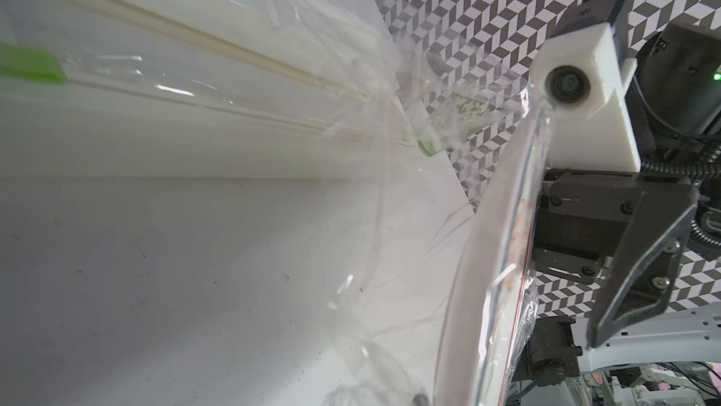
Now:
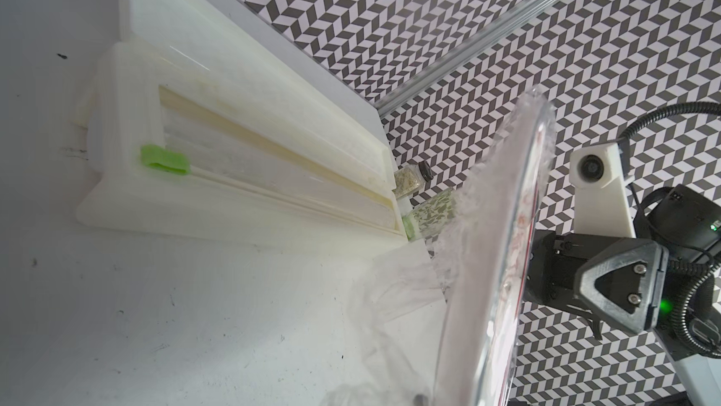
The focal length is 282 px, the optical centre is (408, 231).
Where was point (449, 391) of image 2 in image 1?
on the gripper
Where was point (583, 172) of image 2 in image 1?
moved
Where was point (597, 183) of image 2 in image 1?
moved
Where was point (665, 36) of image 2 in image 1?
out of view
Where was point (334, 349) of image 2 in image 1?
[350, 281]
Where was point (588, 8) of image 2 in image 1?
out of view
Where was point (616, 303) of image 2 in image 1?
moved
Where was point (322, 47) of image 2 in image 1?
out of view
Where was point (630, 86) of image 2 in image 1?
out of view
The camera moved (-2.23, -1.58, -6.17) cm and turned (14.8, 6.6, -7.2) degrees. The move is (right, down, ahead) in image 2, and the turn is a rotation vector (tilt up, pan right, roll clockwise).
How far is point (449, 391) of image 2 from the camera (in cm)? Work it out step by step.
Same point in image 1: it moves with the camera, so can't triangulate
Depth by eye: about 7.5 cm
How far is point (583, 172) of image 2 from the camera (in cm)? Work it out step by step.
Same point in image 1: it moved, so can't triangulate
Depth by eye: about 23.8 cm
